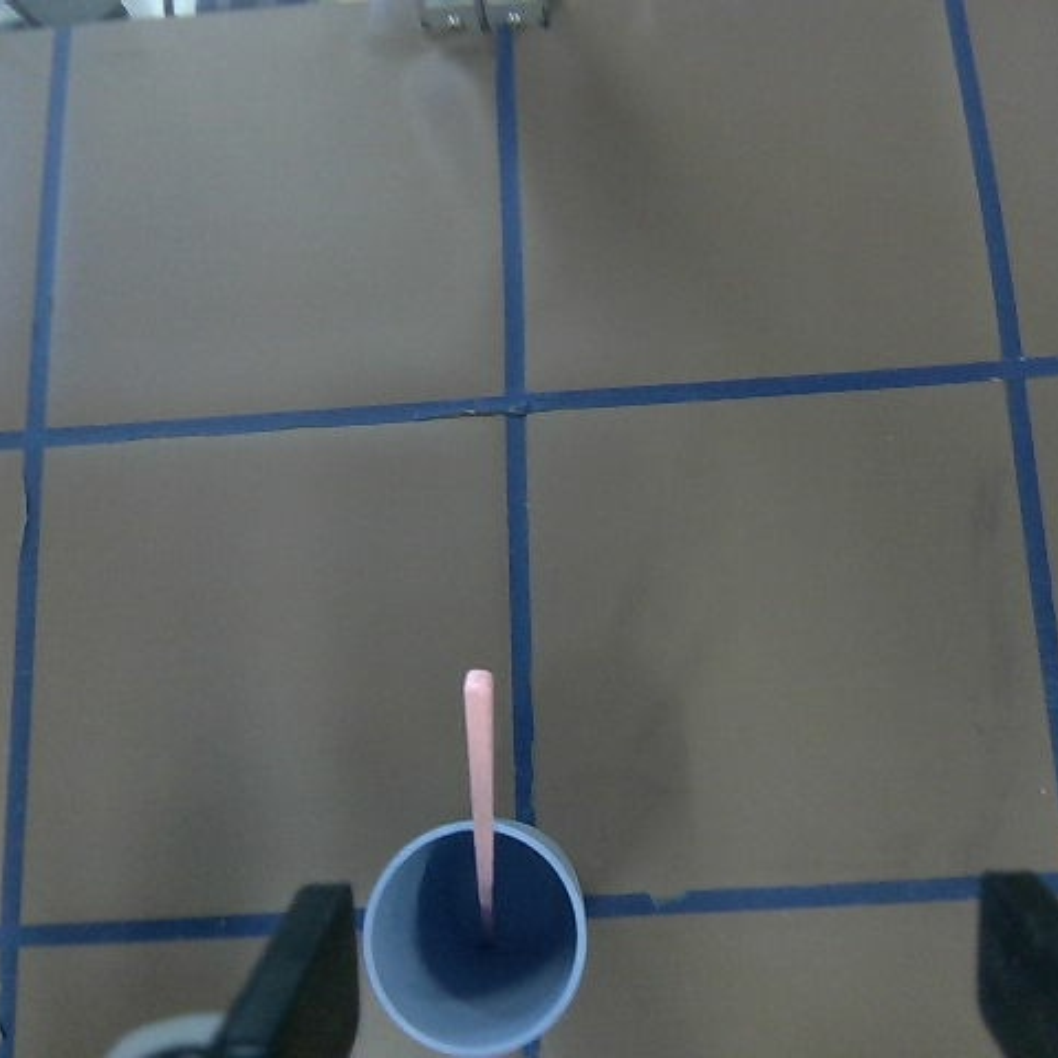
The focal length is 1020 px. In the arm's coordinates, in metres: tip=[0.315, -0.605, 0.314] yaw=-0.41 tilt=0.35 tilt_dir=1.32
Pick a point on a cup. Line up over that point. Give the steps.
Cup: pixel (474, 992)
Where the gripper would land: (657, 829)
Gap right in the image: about -0.074 m
Gap up in the image: about -0.061 m
Image right, in the arm's axes = (cos(yaw), sin(yaw)) = (cos(-0.41), sin(-0.41)) = (0.917, -0.399)
Image up, in the arm's axes = (-sin(yaw), cos(yaw)) = (0.399, 0.917)
Move = gap right * image right + gap up * image up = -0.074 * (0.917, -0.399) + (-0.061) * (0.399, 0.917) = (-0.092, -0.026) m
New position = tip + move = (0.315, -0.605) + (-0.092, -0.026) = (0.223, -0.631) m
Length of the move = sqrt((-0.092)^2 + (-0.026)^2) = 0.096 m
Lined up already (within 0.02 m)? 0.096 >= 0.02, so no
